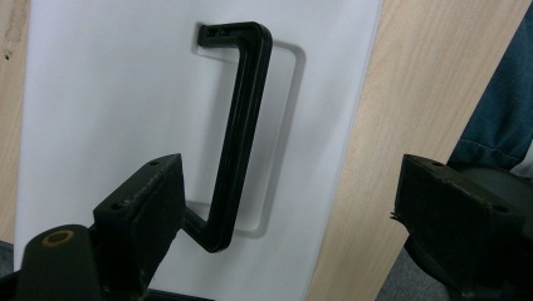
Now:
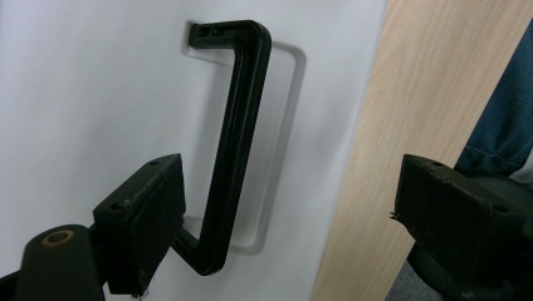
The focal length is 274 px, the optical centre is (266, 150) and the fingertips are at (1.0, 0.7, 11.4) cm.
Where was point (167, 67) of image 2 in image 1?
[178, 65]
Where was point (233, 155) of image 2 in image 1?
[238, 145]
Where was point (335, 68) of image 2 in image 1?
[332, 64]
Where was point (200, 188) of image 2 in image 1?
[208, 176]
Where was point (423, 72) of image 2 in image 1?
[418, 67]
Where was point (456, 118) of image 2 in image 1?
[451, 112]
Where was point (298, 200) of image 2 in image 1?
[298, 188]
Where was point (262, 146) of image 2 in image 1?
[265, 137]
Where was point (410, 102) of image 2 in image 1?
[406, 96]
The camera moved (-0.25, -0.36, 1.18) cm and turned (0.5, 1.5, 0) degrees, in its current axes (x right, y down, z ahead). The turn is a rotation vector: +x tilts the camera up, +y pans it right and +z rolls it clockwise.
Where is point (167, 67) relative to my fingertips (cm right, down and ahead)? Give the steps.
Match in image 1: (178, 65)
Lens distortion: small
Corrected for the turn = (178, 65) rotated by (-0.5, -1.5, 0) degrees = (170, 67)
Shift in x = 170 - 167 = 3 px, too small to triangulate
Estimated depth ≈ 13.3 cm
Right of the camera = (x - centre x) * depth / focal length = (167 - 266) * 13.3 / 274 = -4.8 cm
Down from the camera = (y - centre y) * depth / focal length = (67 - 150) * 13.3 / 274 = -4.0 cm
Offset = (right, down, depth) - fingertips = (-4.8, -4.0, 13.3) - (1.0, 0.7, 11.4) = (-5.8, -4.7, 1.9) cm
Between the fingers? no
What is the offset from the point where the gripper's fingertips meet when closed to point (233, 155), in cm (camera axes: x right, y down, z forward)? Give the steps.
Match in image 1: (238, 145)
Lens distortion: small
Corrected for the turn = (238, 145) rotated by (-0.5, -1.5, 0) degrees = (231, 147)
Shift in y = 147 - 155 = -8 px, too small to triangulate
Estimated depth ≈ 10.8 cm
Right of the camera = (x - centre x) * depth / focal length = (233 - 266) * 10.8 / 274 = -1.3 cm
Down from the camera = (y - centre y) * depth / focal length = (155 - 150) * 10.8 / 274 = 0.2 cm
Offset = (right, down, depth) - fingertips = (-1.3, 0.2, 10.8) - (1.0, 0.7, 11.4) = (-2.3, -0.5, -0.6) cm
Between the fingers? maybe
